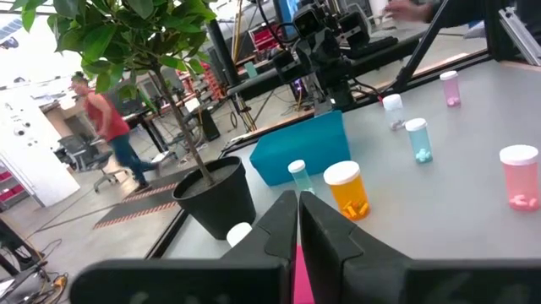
[request] Would the white cap @ (519, 154) sit on the left once the photo is rotated through 180 degrees?
[reply] Yes
[request] If the bottle @ (393, 106) were removed, would the number of items to the right of the gripper, from the camera's view, go down?
[reply] Yes
[request] Scanning the photo from its right edge to its left, does the centre come after or before the bottle @ (393, 106)?
[reply] After
[request] Holding the gripper still, which way must the white cap @ (519, 154) be shifted, right or left as the camera sees it, to end up at the gripper?
[reply] Left
